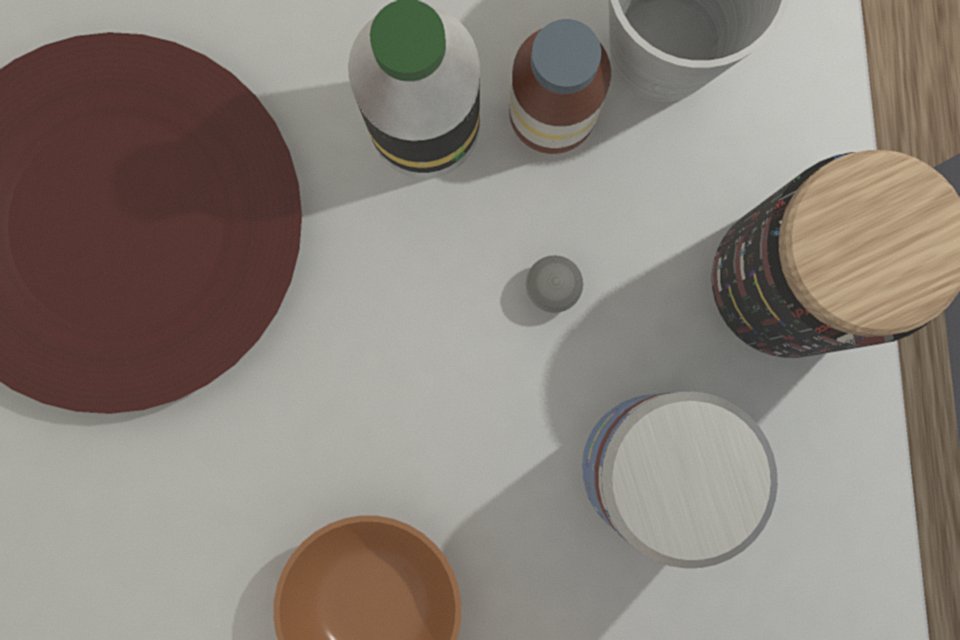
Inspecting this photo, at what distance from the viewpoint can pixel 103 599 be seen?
0.609 meters

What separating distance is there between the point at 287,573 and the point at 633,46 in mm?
295

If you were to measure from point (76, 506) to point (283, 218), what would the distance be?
0.590 feet

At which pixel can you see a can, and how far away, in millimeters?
(681, 477), 504 millimeters

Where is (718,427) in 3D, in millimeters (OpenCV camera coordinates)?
(100, 45, 506)

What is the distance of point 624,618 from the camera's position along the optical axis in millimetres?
608

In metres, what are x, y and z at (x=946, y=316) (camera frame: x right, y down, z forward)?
(0.560, -0.004, 1.450)

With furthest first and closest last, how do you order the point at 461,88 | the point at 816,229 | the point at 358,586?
the point at 358,586 → the point at 461,88 → the point at 816,229

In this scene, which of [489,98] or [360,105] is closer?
[360,105]

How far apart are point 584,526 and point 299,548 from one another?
5.63 inches

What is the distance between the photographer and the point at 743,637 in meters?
0.607

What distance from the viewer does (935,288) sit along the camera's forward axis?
47.4 centimetres

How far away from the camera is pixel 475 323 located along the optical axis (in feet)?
2.032

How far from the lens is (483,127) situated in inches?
24.69

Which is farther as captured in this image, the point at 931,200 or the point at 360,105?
the point at 360,105

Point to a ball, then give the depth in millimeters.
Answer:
(554, 284), 592 millimeters

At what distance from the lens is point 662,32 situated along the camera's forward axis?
0.627 metres

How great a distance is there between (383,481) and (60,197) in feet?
0.724

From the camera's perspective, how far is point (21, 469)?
24.18 inches
